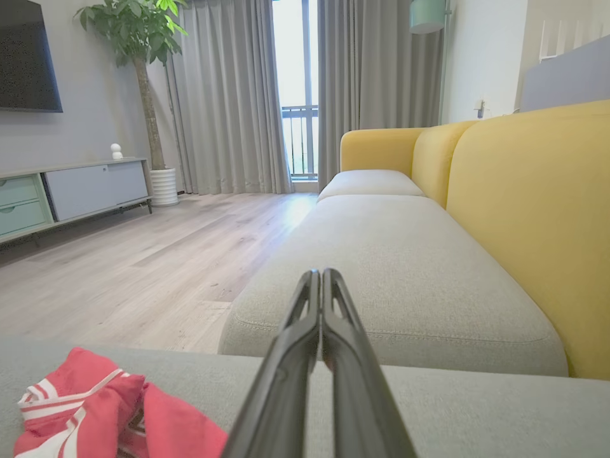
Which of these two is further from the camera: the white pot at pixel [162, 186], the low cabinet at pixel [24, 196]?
the white pot
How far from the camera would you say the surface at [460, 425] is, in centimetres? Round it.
25 centimetres
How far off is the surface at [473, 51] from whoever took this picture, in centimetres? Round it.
213 centimetres
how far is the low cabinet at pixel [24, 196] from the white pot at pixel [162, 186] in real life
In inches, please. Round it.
53 inches
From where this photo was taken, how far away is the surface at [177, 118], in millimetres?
3792 millimetres
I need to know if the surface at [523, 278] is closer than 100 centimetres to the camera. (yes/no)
yes
